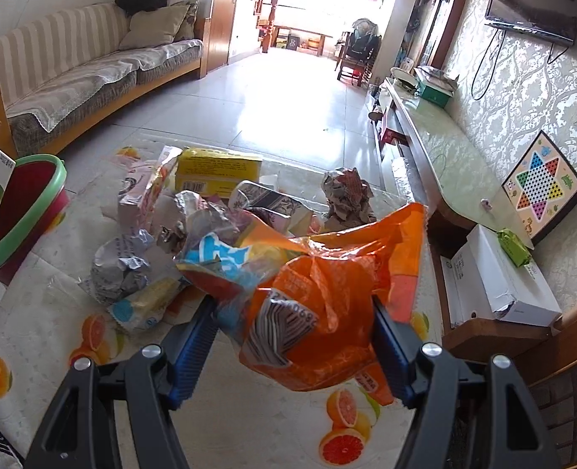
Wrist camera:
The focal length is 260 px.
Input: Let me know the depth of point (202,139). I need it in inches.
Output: 48.9
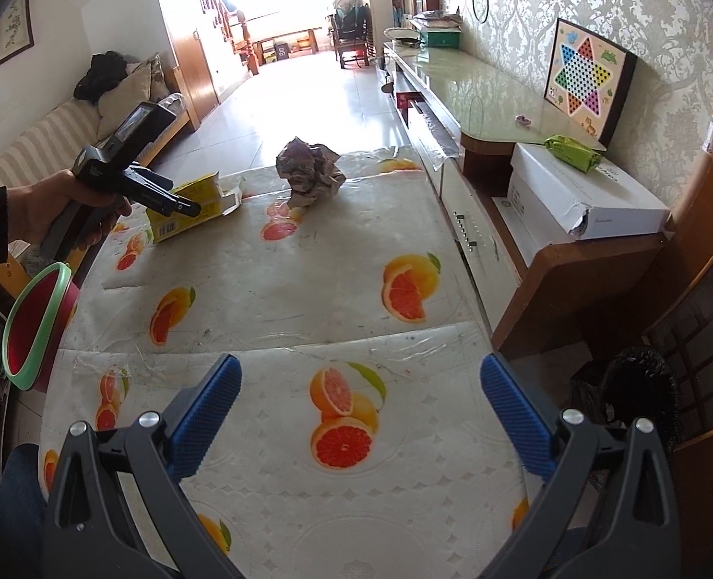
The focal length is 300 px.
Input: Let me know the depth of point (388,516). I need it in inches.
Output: 5.8
